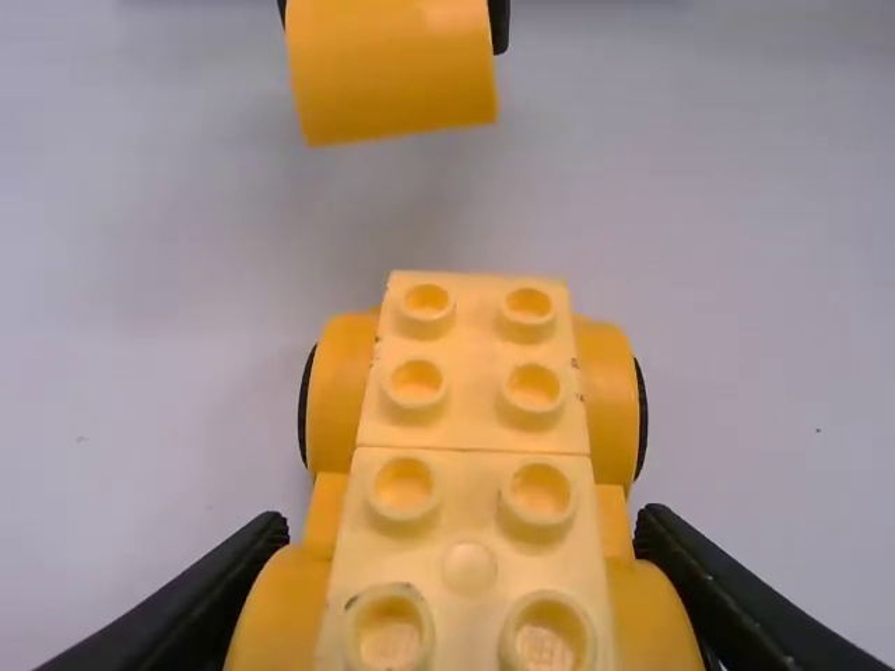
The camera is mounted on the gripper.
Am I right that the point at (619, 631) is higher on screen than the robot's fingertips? No.
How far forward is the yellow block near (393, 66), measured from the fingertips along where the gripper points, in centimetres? Measured along the approach axis, the fingertips are short of the yellow block near (393, 66) by 2.6 centimetres.
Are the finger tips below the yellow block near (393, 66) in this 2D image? Yes.
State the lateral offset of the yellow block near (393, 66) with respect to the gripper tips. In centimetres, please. In the left-right direction, the yellow block near (393, 66) is displaced from the claw by 1.1 centimetres left.
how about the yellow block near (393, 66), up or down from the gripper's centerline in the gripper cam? For the jaws to point directly at the yellow block near (393, 66), the camera frame direction is up.
